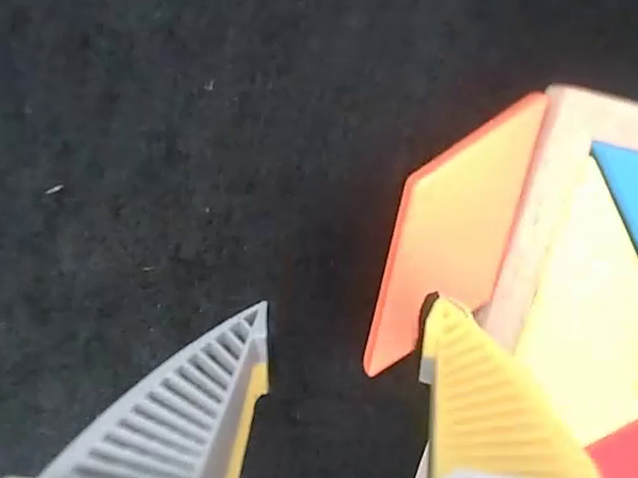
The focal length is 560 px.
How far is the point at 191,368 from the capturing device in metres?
0.10

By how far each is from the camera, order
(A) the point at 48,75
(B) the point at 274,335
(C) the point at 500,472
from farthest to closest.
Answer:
1. (B) the point at 274,335
2. (A) the point at 48,75
3. (C) the point at 500,472

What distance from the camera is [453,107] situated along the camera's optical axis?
127 mm

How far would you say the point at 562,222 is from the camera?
0.13m

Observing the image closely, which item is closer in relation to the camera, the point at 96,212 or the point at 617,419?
the point at 96,212

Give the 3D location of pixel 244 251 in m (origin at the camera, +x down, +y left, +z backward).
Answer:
(0.003, 0.017, -0.130)

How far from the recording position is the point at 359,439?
14.6cm

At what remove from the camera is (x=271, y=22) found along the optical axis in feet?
0.39

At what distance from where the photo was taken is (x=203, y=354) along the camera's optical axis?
106 mm

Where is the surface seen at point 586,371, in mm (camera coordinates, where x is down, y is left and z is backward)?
(34, -68, -146)

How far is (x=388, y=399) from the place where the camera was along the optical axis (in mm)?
144

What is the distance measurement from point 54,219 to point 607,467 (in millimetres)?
155

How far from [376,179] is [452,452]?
0.06 metres

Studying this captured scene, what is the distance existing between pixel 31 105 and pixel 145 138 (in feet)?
0.08

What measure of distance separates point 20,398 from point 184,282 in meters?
0.05

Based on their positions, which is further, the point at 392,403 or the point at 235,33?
the point at 392,403

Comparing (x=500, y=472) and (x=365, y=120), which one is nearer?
(x=500, y=472)

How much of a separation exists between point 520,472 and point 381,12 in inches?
3.61

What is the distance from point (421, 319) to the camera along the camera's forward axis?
12.9cm

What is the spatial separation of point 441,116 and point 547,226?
0.118 feet

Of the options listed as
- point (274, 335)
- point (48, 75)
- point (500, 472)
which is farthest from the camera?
point (274, 335)

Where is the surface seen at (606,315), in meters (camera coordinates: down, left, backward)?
(0.019, -0.071, -0.142)

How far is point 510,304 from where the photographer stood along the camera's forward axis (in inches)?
5.42
